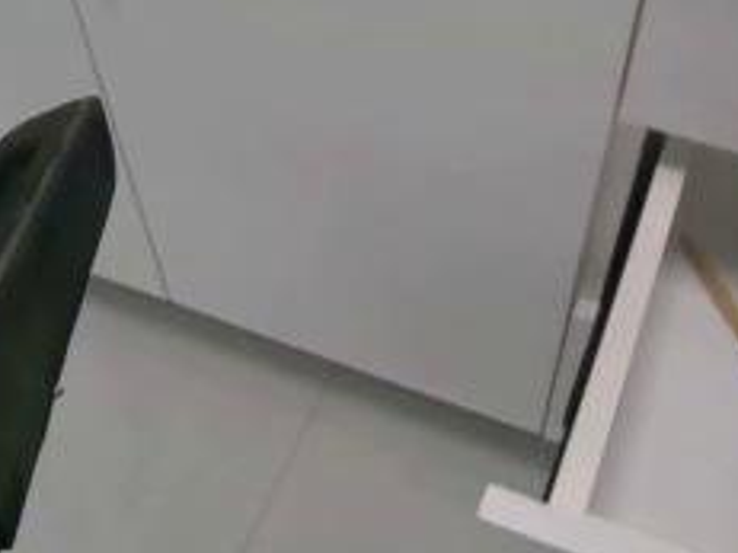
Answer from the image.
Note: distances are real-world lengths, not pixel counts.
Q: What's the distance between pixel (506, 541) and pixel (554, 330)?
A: Roughly 28.4 centimeters in a straight line.
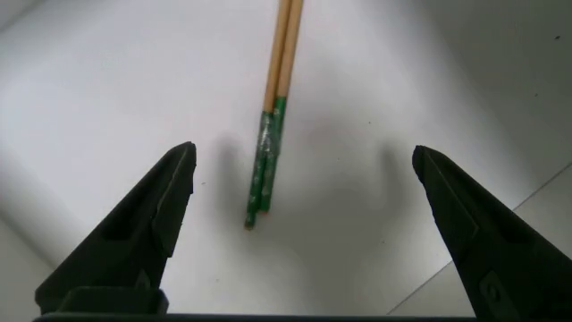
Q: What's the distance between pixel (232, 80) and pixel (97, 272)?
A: Roughly 13.6 centimeters in a straight line.
